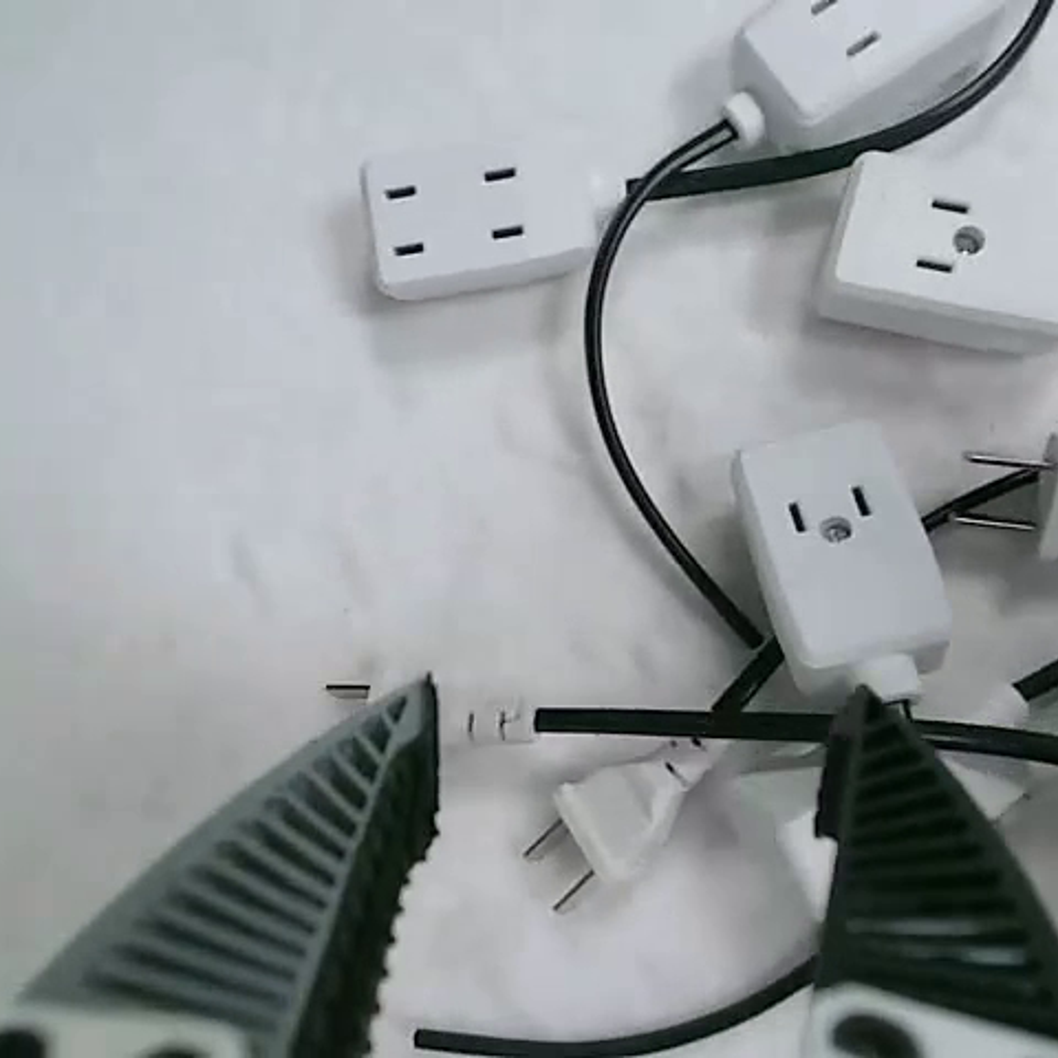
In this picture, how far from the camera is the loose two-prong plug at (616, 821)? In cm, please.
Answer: approximately 19 centimeters
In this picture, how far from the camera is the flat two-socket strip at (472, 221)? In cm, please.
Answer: approximately 20 centimeters
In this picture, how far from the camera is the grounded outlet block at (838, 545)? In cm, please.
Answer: approximately 18 centimeters
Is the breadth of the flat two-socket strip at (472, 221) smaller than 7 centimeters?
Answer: yep
